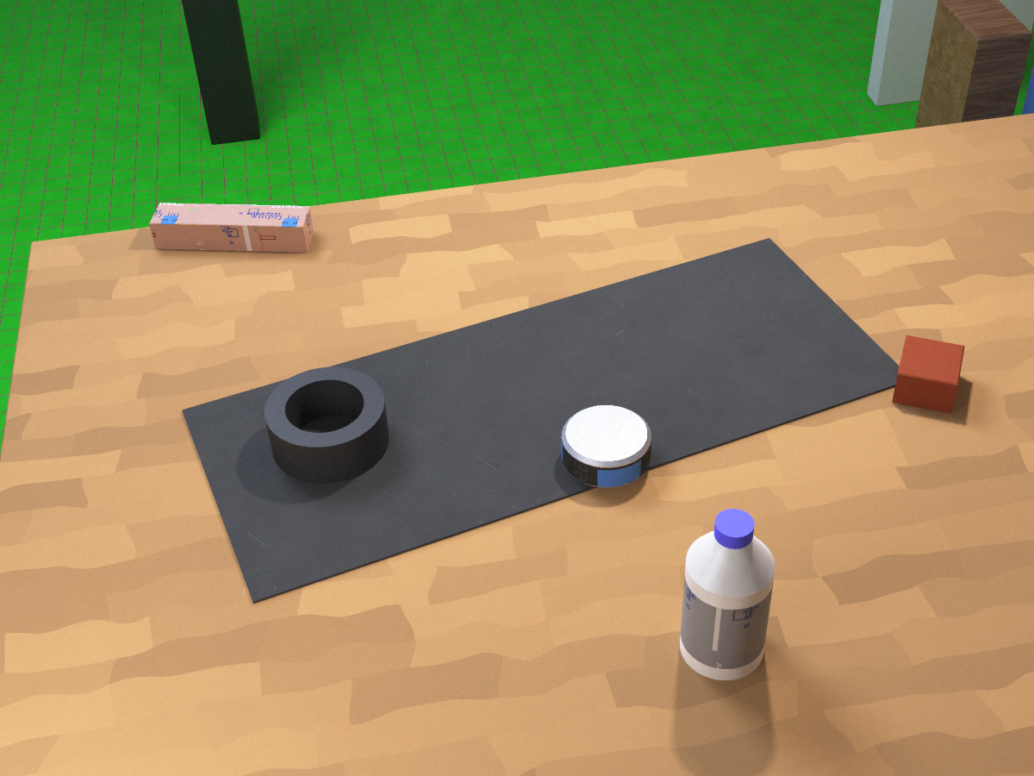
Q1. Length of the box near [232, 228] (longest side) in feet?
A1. 0.6 feet

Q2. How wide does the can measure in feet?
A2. 0.3 feet

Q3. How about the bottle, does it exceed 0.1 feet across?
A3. yes

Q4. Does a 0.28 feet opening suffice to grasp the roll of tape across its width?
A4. no

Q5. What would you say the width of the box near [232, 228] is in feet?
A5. 0.2 feet

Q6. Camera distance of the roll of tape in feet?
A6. 4.2 feet

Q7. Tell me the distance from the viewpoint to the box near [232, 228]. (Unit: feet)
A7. 5.1 feet

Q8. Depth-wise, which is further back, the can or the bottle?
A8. the can

